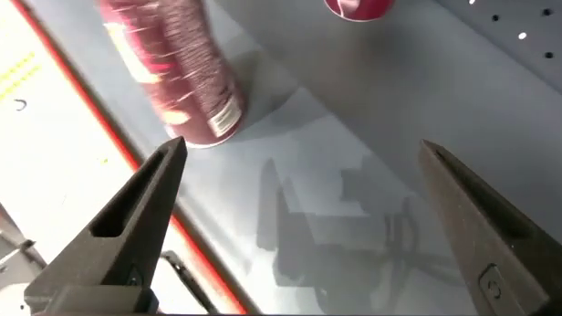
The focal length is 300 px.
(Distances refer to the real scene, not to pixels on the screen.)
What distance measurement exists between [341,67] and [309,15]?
0.066m

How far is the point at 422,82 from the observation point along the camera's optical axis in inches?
10.50

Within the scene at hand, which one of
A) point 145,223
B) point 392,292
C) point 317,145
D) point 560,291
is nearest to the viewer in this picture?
point 560,291

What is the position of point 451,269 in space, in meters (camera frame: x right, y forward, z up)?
(0.124, 0.216, -0.082)

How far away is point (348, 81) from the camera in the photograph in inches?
10.58

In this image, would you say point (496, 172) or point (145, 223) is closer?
point (145, 223)

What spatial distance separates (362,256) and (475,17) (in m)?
0.242

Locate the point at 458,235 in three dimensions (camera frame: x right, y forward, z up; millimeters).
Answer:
(56, 94, -24)

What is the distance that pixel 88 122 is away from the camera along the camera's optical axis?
0.853 feet

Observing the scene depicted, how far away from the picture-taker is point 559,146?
24.5 centimetres

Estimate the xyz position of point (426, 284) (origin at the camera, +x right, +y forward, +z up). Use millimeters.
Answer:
(105, 213, -91)

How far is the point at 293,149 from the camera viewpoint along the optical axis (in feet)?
0.815

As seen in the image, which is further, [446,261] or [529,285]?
[446,261]

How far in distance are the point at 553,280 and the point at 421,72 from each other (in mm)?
240

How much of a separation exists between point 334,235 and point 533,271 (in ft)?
0.534

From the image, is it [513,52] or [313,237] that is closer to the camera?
[313,237]

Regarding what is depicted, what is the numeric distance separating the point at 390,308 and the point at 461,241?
14.2 centimetres

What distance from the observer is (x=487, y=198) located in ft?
0.293

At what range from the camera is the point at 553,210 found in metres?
0.229

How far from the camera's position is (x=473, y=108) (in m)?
0.258

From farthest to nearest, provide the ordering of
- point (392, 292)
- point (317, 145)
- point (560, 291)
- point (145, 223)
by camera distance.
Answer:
point (317, 145) > point (392, 292) > point (145, 223) > point (560, 291)

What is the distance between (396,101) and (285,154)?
0.110m

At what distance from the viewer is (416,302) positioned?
0.687 feet
